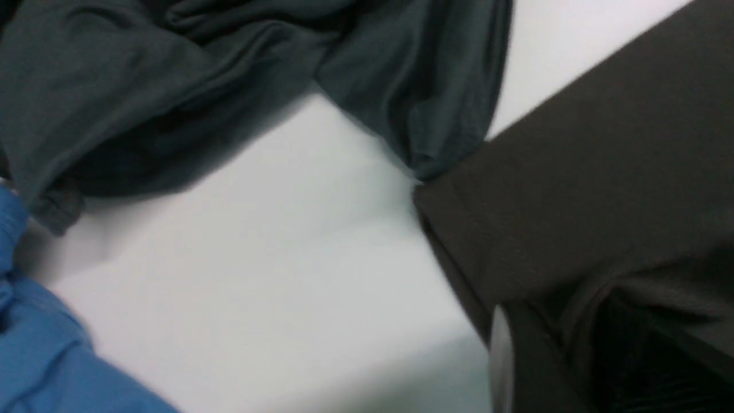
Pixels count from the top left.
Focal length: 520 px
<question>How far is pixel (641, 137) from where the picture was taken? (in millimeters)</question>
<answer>166</answer>
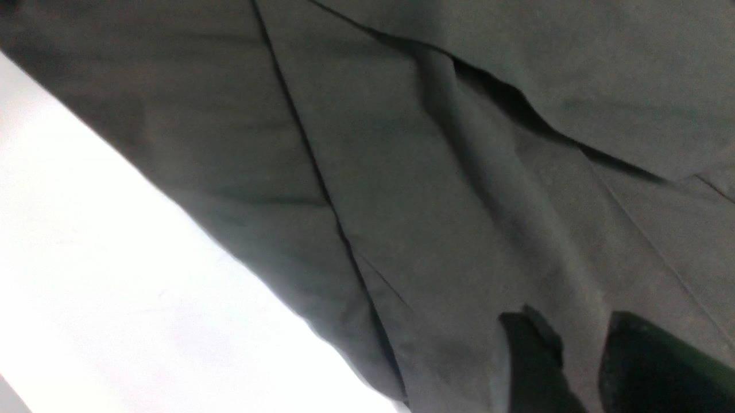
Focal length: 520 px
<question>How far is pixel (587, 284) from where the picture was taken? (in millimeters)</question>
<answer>333</answer>
